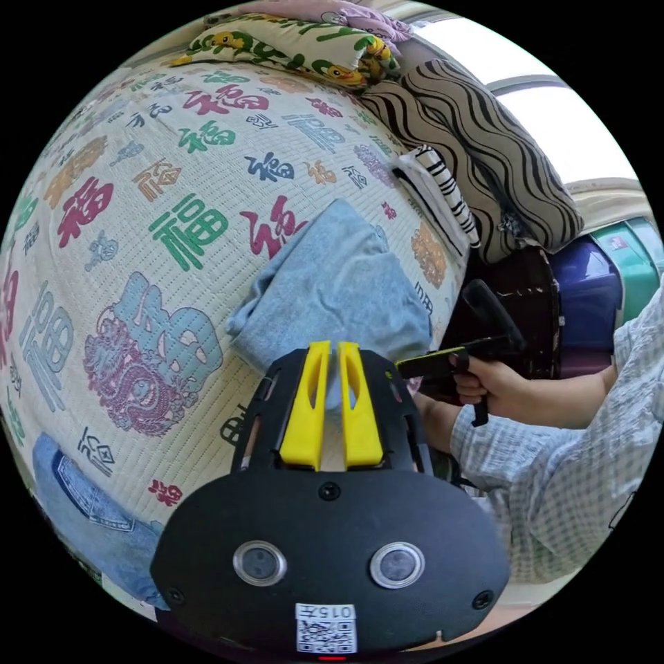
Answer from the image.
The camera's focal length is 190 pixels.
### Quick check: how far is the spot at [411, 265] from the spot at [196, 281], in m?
The direct distance between the spot at [411, 265] and the spot at [196, 281] works out to 0.424 metres.

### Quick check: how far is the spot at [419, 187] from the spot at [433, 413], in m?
The direct distance between the spot at [419, 187] and the spot at [433, 413] works out to 0.669 metres.

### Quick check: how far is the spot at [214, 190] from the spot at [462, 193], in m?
The direct distance between the spot at [214, 190] and the spot at [462, 193] works out to 0.926 metres.

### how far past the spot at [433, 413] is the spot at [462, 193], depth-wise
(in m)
Measured from the camera, the spot at [462, 193] sits behind the spot at [433, 413] by 0.084 metres.

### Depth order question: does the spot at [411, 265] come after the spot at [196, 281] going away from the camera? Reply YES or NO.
YES

